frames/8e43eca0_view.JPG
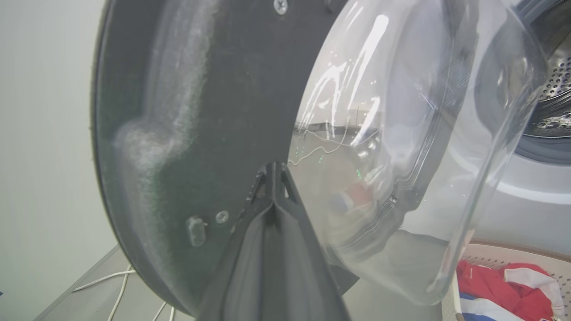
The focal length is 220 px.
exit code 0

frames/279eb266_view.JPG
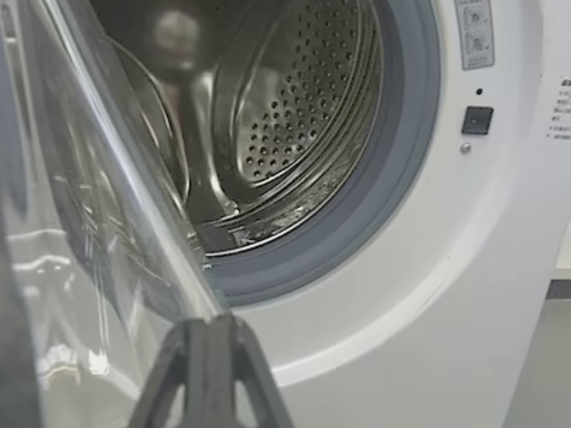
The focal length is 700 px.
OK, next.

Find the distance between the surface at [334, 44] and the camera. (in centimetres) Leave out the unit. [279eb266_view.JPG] 89.7
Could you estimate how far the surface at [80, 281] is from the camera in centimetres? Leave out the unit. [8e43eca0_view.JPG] 68.0
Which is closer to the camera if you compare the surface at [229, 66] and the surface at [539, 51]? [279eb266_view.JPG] surface at [539, 51]
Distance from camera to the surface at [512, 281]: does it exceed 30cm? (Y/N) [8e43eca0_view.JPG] Y
